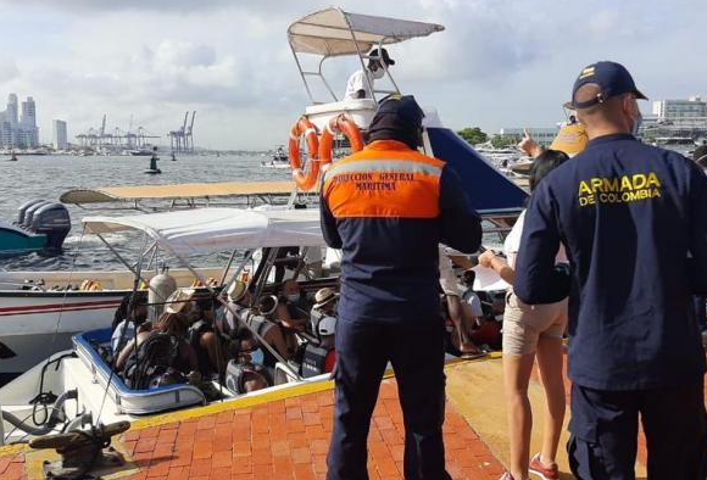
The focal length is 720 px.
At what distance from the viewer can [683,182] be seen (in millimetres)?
2208

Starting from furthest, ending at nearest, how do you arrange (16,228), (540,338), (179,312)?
(16,228)
(179,312)
(540,338)

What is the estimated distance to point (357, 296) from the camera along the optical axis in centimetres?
301

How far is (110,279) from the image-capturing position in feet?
40.2

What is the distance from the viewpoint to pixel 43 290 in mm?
11009

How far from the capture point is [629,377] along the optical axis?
88.8 inches

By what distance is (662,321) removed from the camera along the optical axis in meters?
2.24

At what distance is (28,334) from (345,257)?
8742 millimetres

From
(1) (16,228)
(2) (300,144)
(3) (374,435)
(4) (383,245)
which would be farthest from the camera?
(1) (16,228)

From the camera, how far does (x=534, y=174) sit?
322cm

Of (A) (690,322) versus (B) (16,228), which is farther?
(B) (16,228)

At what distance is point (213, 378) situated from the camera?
6830mm

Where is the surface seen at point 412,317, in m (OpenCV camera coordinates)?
(0.24, 0.32, 2.93)

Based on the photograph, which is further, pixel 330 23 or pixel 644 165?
pixel 330 23

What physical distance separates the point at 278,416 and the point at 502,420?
151cm

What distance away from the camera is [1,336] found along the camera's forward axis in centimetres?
1034

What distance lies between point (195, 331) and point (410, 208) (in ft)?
14.8

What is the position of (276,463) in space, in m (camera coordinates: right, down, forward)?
(-0.45, 1.30, 4.19)

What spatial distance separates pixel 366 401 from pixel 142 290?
681cm

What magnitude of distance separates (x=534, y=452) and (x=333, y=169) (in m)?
2.23

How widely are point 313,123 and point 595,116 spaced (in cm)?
741

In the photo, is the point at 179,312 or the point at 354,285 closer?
the point at 354,285

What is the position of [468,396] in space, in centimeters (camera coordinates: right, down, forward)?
(83, 113, 516)
